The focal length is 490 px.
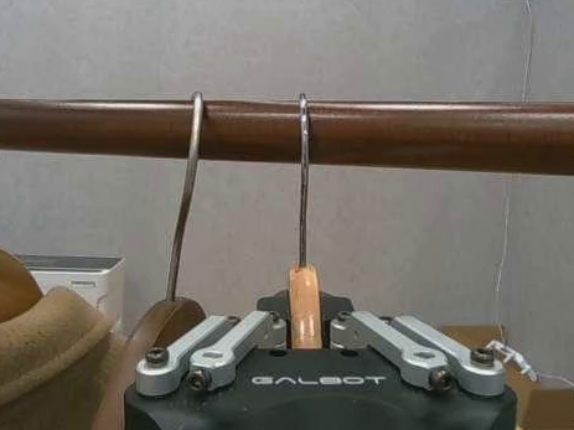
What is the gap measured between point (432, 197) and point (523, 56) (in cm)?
36.3

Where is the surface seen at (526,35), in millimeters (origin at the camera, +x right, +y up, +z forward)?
(509, 383, 1025)

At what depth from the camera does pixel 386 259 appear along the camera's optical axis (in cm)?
103.0

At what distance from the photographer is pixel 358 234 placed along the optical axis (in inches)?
39.90

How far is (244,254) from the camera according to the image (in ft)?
3.247

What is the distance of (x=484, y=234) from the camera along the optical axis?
1.056 meters

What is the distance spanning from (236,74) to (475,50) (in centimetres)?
51.0

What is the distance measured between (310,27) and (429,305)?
24.99 inches

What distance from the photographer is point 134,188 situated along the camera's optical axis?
3.134 ft

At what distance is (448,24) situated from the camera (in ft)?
3.326

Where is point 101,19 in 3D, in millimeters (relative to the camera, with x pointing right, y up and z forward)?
(-359, 379, 919)

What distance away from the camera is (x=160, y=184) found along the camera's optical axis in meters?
0.960

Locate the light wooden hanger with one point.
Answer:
(305,305)

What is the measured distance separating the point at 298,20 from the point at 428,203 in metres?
0.460

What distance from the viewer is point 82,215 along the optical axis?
3.110 ft

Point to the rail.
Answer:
[383, 134]
